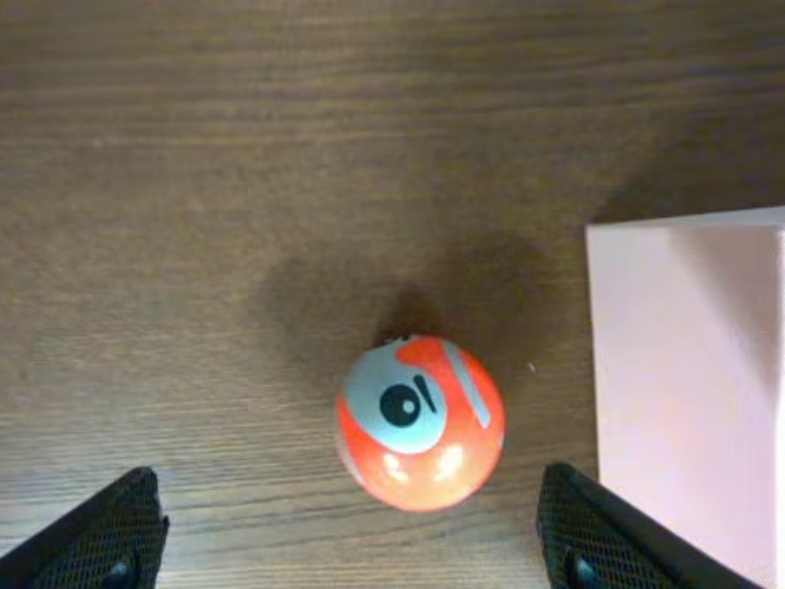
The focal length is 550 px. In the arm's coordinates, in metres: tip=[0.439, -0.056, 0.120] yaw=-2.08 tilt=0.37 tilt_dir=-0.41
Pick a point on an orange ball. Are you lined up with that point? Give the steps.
Orange ball: at (419, 407)
Going straight down, the gripper lands at: (363, 385)
Offset right in the picture ≈ 0.017 m
Offset up in the picture ≈ -0.004 m
Picture right, in the arm's axes = (cos(yaw), sin(yaw)) = (cos(-2.08), sin(-2.08)) = (-0.487, -0.873)
Picture up, in the arm's axes = (-sin(yaw), cos(yaw)) = (0.873, -0.487)
Move = offset right * picture right + offset up * picture up = 0.017 * (-0.487, -0.873) + (-0.004) * (0.873, -0.487) = (-0.012, -0.013) m
New position = tip + move = (0.439, -0.056) + (-0.012, -0.013) = (0.427, -0.069) m
Length of the move = sqrt((-0.012)^2 + (-0.013)^2) = 0.018 m
Lined up (within 0.02 m)? 0.018 < 0.02, so yes
